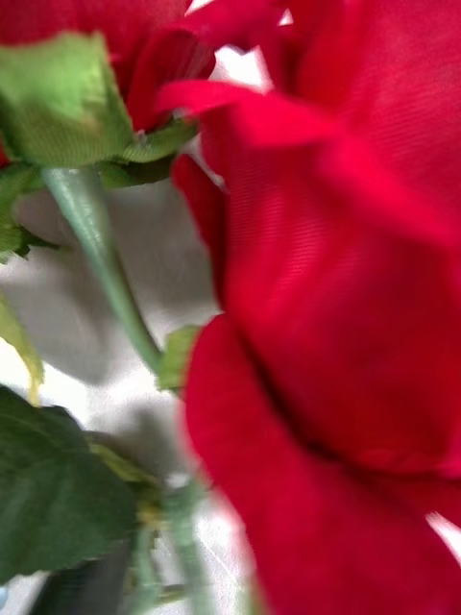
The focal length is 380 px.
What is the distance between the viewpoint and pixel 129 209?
3.72 inches

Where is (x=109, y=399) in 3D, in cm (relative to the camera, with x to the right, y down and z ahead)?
(-3.1, 2.4, 10.2)

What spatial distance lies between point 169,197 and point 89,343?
0.043 meters

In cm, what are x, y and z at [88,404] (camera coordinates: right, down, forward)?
(-3.7, 2.6, 10.2)

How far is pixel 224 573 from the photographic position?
0.109 m

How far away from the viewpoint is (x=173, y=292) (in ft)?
0.318

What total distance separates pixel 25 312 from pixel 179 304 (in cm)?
4.1

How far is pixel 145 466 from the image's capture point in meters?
0.104

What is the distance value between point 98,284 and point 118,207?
2.0 cm

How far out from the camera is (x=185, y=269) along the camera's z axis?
0.096 metres

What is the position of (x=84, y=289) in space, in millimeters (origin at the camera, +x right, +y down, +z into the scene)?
(-37, -5, 98)

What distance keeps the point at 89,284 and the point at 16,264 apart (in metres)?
0.020

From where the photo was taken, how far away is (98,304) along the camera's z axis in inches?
3.86

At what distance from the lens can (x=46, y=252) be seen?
97 millimetres

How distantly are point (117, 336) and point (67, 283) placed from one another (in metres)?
0.019

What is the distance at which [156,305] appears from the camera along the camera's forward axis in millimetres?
97

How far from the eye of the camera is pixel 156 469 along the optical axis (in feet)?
0.341

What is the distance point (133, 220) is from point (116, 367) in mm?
39
